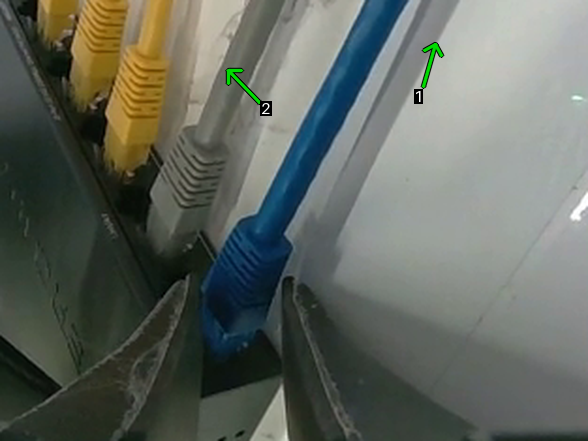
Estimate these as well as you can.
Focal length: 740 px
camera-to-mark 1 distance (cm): 11.4
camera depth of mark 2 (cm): 14.5
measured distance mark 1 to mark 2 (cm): 4.6
